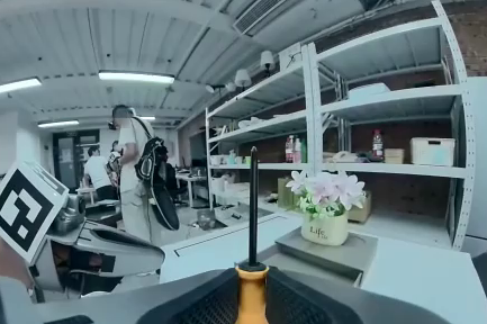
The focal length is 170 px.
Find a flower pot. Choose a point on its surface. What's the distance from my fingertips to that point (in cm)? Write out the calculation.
Where the fingertips would meet: at (241, 266), depth: about 10.7 cm
Flower pot: at (330, 232), depth: about 39.4 cm
Ahead = object depth - fingertip depth = 39.4 - 10.7 = 28.7 cm
Right of the fingertips: about 20.1 cm
Down from the fingertips: about 6.2 cm
Straight-line distance = sqrt(ahead^2 + right^2 + down^2) = sqrt(28.7^2 + 20.1^2 + 6.2^2) = 35.6 cm
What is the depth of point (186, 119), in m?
4.934
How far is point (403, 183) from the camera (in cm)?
121.7
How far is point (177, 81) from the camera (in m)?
3.094
